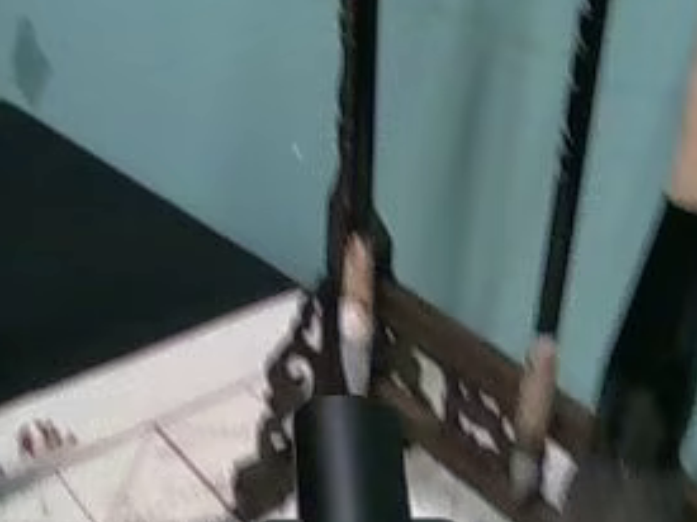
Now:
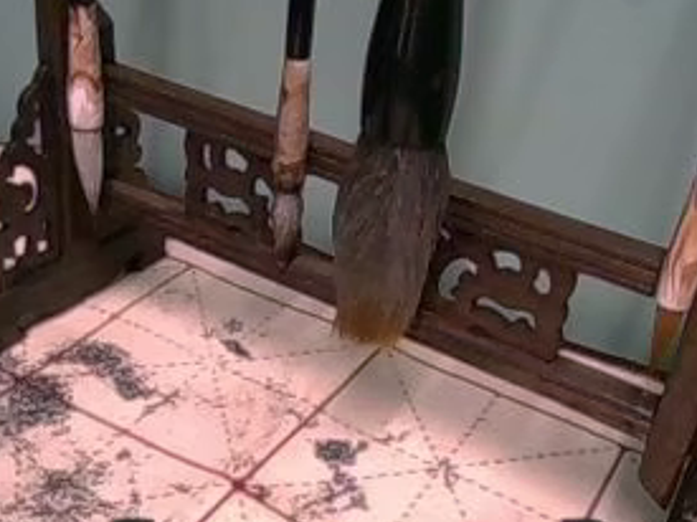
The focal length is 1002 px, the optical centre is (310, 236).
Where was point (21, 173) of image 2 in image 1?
[298, 366]
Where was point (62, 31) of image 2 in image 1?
[342, 252]
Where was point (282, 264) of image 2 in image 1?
[520, 509]
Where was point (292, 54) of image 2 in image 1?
[541, 328]
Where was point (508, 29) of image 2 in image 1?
out of view
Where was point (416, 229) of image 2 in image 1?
out of view
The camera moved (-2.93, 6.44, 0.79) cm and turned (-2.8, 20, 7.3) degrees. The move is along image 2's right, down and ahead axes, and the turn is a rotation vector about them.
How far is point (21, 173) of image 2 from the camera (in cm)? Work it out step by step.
Same point in image 1: (298, 366)
Lens distortion: small
With the camera's turn undone = (298, 366) rotated by (2.8, -20, -7.3) degrees = (-51, 347)
Parallax in y = 347 − 173 = 174 px
Pixels from centre = 347 − 236 = 111 px
Depth = (focal length × move down − pixels from centre × move ahead) ÷ parallax = (1002 × 6.44 − 111 × 0.79) ÷ 174 = (6452.88 − 87.69) ÷ 174 = 6365.19 ÷ 174 = 36.6 cm
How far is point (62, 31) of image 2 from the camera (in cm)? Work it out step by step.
Same point in image 1: (342, 252)
Lens distortion: small
With the camera's turn undone = (342, 252) rotated by (2.8, -20, -7.3) degrees = (-19, 221)
Parallax in y = 221 − 31 = 190 px
Pixels from centre = 221 − 236 = -15 px
Depth = (focal length × move down − pixels from centre × move ahead) ÷ parallax = (1002 × 6.44 − (-15) × 0.79) ÷ 190 = (6452.88 − (-11.85)) ÷ 190 = 6464.73 ÷ 190 = 34.0 cm
